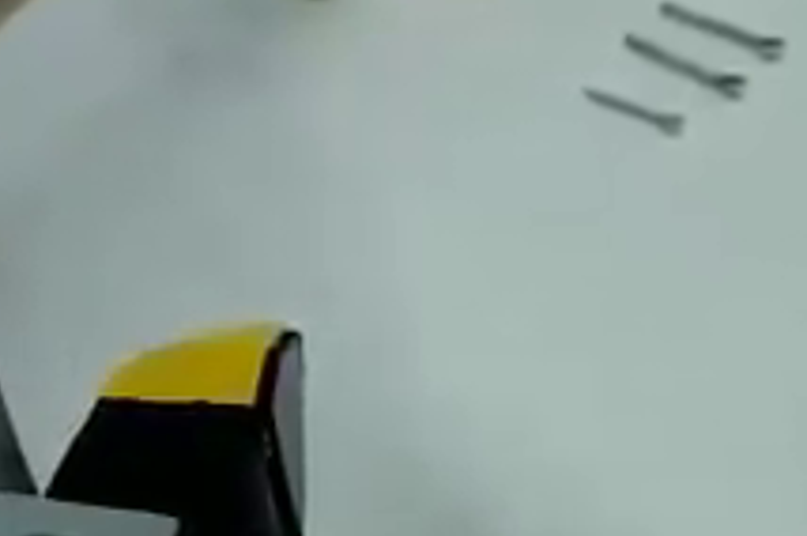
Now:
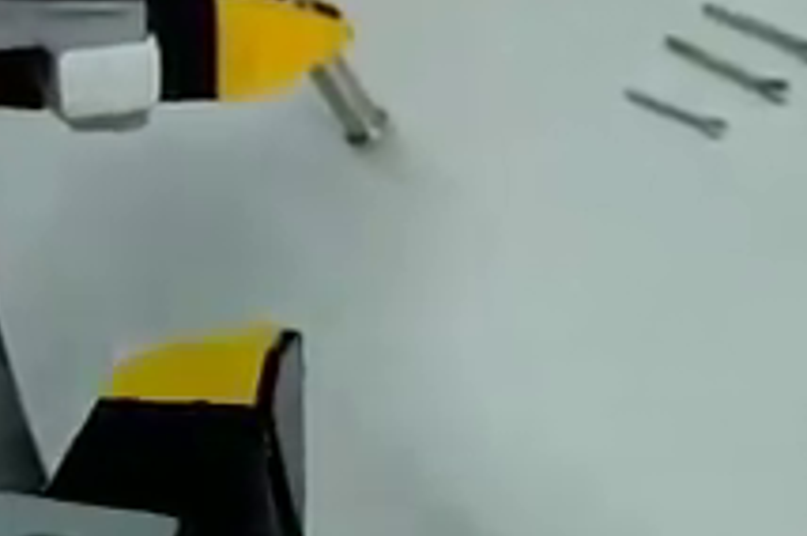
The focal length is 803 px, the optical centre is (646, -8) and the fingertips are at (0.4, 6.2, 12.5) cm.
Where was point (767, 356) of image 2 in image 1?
[728, 350]
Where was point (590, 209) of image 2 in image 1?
[553, 207]
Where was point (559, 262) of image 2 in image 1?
[525, 259]
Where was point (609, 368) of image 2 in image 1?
[574, 362]
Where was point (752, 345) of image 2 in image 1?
[713, 339]
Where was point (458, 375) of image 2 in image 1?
[431, 371]
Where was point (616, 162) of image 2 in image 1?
[580, 163]
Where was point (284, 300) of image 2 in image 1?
[270, 301]
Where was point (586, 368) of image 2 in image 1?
[552, 362]
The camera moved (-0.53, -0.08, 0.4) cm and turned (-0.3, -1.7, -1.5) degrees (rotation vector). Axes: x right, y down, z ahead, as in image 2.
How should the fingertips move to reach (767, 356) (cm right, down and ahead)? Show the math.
In image 1: (728, 350)
Lens distortion: too large to triangulate
Depth by eye ≈ 18.1 cm
Right of the camera ≈ 3.0 cm
Down from the camera ≈ 8.9 cm
Offset = (right, down, depth) − fingertips = (3.0, 8.9, 18.1) − (0.4, 6.2, 12.5) = (2.6, 2.7, 5.6) cm
Between the fingers? no
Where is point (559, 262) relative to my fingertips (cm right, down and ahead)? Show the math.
In image 1: (525, 259)
Lens distortion: too large to triangulate
Depth by eye ≈ 21.8 cm
Right of the camera ≈ -2.5 cm
Down from the camera ≈ 7.7 cm
Offset = (right, down, depth) − fingertips = (-2.5, 7.7, 21.8) − (0.4, 6.2, 12.5) = (-2.9, 1.5, 9.3) cm
Between the fingers? no
